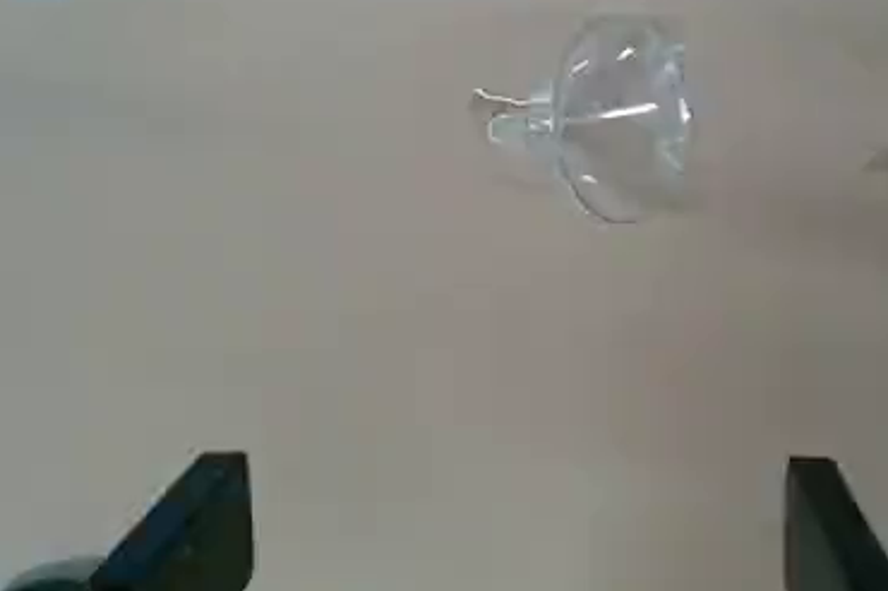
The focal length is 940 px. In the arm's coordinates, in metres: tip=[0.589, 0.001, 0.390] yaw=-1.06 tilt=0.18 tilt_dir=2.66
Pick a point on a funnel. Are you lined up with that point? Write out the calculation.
Funnel: at (618, 116)
Where the gripper would land: (676, 102)
Offset right in the image ≈ -0.034 m
Offset up in the image ≈ -0.010 m
Image right, in the arm's axes = (cos(yaw), sin(yaw)) = (cos(-1.06), sin(-1.06)) = (0.489, -0.872)
Image up, in the arm's axes = (-sin(yaw), cos(yaw)) = (0.872, 0.489)
Move = offset right * image right + offset up * image up = -0.034 * (0.489, -0.872) + (-0.010) * (0.872, 0.489) = (-0.025, 0.025) m
Target = tip + move = (0.589, 0.001) + (-0.025, 0.025) = (0.564, 0.026) m
Length of the move = sqrt((-0.025)^2 + 0.025^2) = 0.035 m
Lined up (within 0.02 m)? 0.035 >= 0.02, so no
